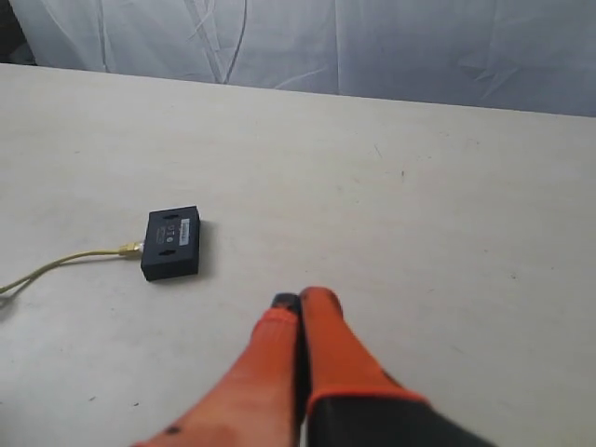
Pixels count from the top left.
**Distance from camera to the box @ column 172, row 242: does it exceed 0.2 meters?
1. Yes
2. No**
1. Yes

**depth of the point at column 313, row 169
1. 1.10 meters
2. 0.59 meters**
2. 0.59 meters

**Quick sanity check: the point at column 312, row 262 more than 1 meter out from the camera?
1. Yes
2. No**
2. No

